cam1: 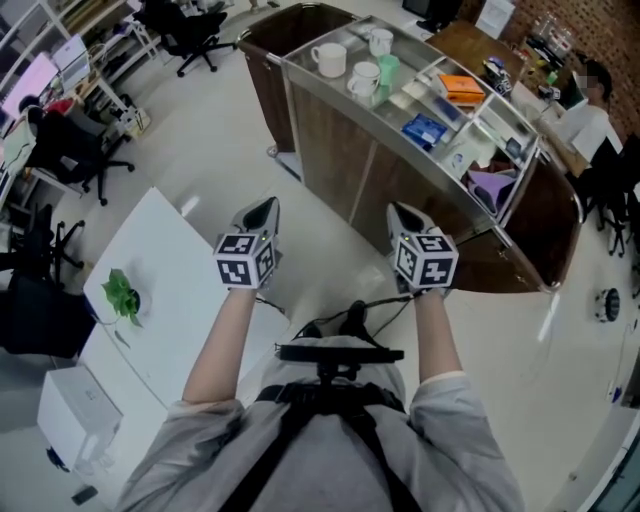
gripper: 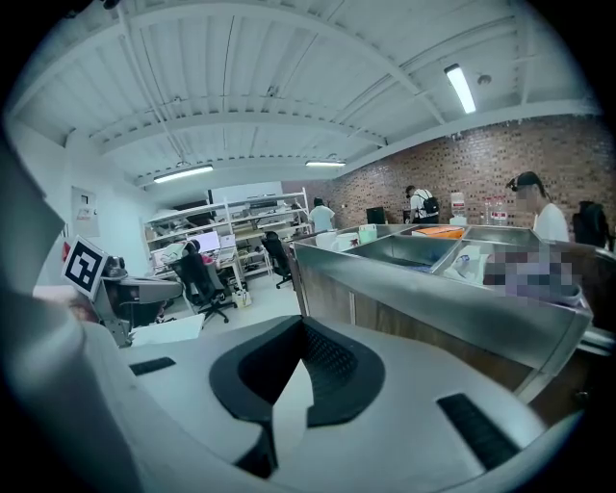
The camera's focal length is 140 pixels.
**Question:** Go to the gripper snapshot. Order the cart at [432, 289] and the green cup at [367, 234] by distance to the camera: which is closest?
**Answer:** the cart

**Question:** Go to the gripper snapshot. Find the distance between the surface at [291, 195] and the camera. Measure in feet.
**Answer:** 11.6 feet

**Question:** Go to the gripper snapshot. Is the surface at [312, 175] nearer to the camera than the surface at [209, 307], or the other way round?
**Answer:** the surface at [209, 307]

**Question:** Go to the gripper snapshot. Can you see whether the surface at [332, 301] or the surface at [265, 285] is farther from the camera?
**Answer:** the surface at [265, 285]

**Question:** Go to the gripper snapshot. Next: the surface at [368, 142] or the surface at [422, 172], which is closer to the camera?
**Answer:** the surface at [422, 172]

